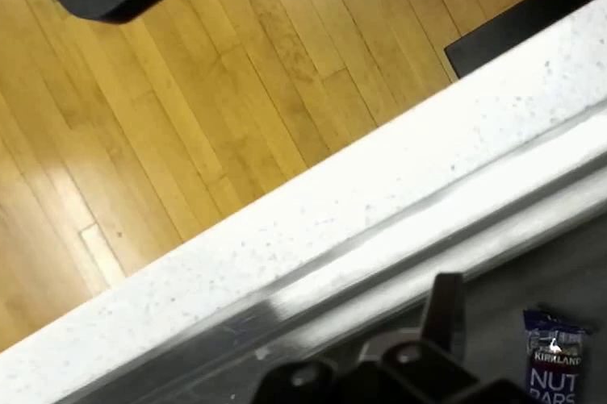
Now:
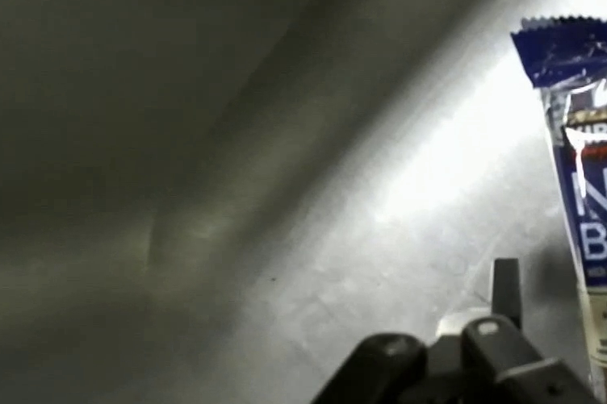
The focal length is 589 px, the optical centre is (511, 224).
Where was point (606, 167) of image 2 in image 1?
[545, 370]
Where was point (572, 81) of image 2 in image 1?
[541, 333]
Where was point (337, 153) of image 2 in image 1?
hidden
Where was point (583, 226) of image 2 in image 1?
[531, 389]
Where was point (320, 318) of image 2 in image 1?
hidden
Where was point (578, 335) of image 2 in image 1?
out of view
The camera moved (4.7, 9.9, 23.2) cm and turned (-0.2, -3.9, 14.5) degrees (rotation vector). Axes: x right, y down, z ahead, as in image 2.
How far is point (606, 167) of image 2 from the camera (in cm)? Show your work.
Match in image 1: (545, 370)
Lens distortion: small
Without the rotation = (545, 370) rotated by (0.2, 3.9, -14.5) degrees = (621, 351)
Shift in y = 351 − 167 = 184 px
Pixels from centre = 351 − 224 = 127 px
Depth = (focal length × move down − pixels from centre × move ahead) / shift = (589 × 9.9 − 127 × 23.2) / 184 = (5831.1 − 2946.4) / 184 = 2884.7 / 184 = 15.7 cm
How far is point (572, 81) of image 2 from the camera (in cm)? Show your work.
Match in image 1: (541, 333)
Lens distortion: small
Without the rotation = (541, 333) rotated by (0.2, 3.9, -14.5) degrees = (607, 316)
Shift in y = 316 − 81 = 235 px
Pixels from centre = 316 − 224 = 92 px
Depth = (focal length × move down − pixels from centre × move ahead) / shift = (589 × 9.9 − 92 × 23.2) / 235 = (5831.1 − 2134.4) / 235 = 3696.7 / 235 = 15.7 cm
